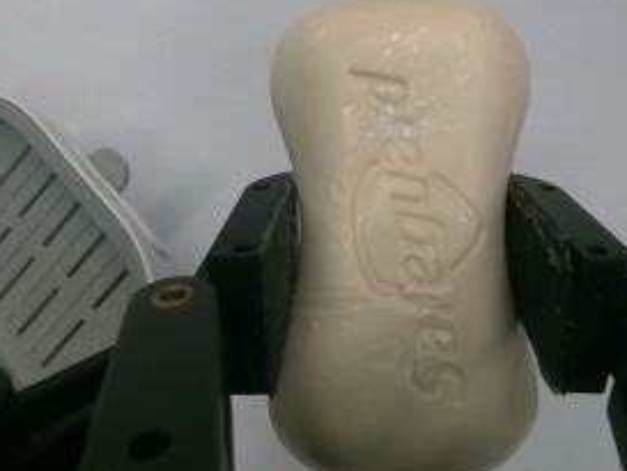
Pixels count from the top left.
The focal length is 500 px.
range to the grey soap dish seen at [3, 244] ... 20.8cm
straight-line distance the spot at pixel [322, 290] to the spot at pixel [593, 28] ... 22.5cm
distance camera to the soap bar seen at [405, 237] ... 8.9cm
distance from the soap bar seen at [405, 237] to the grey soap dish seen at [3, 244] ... 18.1cm
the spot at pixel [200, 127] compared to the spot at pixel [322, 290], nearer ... The spot at pixel [322, 290]
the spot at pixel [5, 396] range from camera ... 6.3cm
